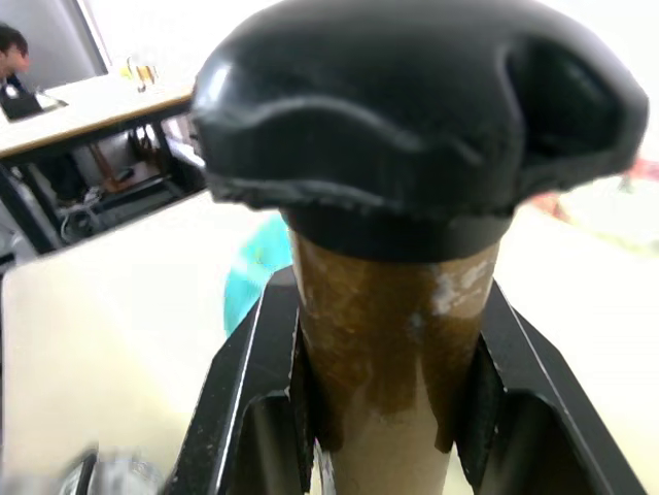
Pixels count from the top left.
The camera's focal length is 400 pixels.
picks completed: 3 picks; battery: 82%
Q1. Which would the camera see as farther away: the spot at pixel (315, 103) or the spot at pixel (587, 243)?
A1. The spot at pixel (587, 243) is farther.

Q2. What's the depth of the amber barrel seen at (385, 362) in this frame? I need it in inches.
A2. I'd estimate 2.2 inches.

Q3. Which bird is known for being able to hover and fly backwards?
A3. The hummingbird

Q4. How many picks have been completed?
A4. 3 picks have been completed.

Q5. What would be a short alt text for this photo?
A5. Black-topped tool in a robot gripper

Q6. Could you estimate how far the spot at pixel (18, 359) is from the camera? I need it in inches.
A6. I'd say 17.5 inches.

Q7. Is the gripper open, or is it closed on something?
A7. It is closed around the brown shaft of an object with a black top.

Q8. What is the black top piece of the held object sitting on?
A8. The black top piece is on the end of a brown, glossy shaft.

